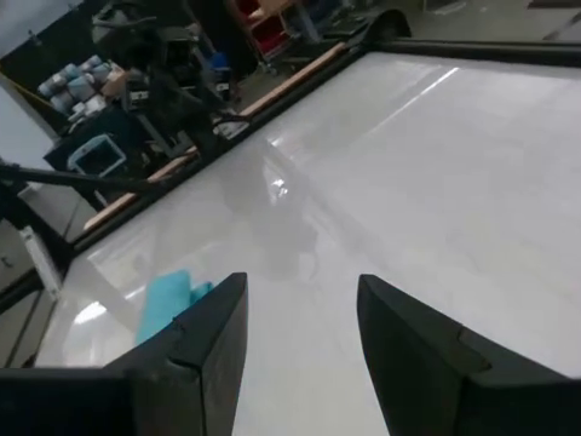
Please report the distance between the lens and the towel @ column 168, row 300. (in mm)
392 millimetres
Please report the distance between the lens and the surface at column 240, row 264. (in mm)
451 millimetres
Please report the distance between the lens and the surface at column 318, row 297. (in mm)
348 millimetres
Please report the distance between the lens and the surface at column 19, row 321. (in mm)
2853 millimetres
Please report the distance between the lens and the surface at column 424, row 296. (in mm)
296 millimetres
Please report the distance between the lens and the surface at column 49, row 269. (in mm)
677 millimetres
